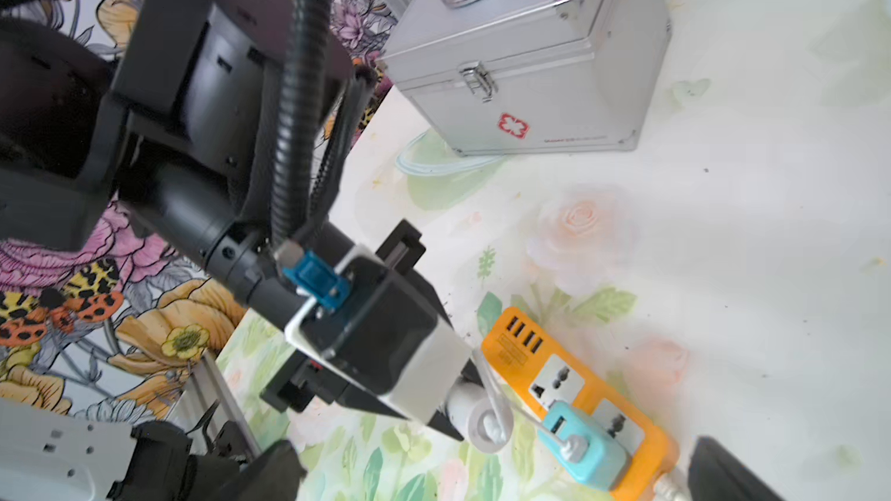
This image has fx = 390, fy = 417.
To be aimed dead at the metal first-aid case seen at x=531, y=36, I should move in my camera view up.
Moving straight along its axis, the tool tip reaches the level of the metal first-aid case after 12.1 inches.
The distance from the fingertips to the orange power strip is 8.1 inches.
To line the gripper up with the metal first-aid case, it needs to move 1.2 inches right.
